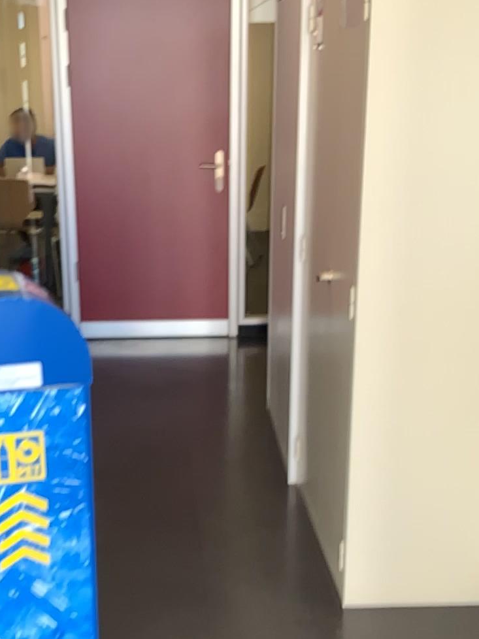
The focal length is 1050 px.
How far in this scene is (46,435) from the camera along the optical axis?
2533mm

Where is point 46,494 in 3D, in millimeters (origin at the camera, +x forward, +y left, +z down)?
(2569, 480, 434)

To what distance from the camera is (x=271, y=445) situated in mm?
4677

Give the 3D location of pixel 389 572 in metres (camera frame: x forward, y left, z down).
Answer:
(3.18, -0.46, 0.77)

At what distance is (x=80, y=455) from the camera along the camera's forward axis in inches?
102

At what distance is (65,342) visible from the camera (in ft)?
8.31

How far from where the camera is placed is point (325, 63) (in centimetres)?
288

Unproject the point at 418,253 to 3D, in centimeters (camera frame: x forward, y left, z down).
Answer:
(298, -50, -18)

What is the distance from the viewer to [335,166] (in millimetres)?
2934

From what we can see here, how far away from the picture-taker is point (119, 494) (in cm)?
412

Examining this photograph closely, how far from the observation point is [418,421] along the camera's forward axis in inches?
121

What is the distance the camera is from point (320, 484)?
11.5 ft
